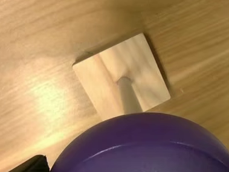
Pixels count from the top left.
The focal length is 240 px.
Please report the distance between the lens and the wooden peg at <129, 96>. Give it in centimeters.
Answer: approx. 20.5 cm
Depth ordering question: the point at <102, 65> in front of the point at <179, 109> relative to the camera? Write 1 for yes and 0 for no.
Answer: 1
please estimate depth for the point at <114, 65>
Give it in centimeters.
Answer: approx. 25.8 cm
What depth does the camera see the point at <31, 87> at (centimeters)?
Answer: approx. 28.0 cm
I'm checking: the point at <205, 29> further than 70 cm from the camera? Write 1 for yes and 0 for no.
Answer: 0
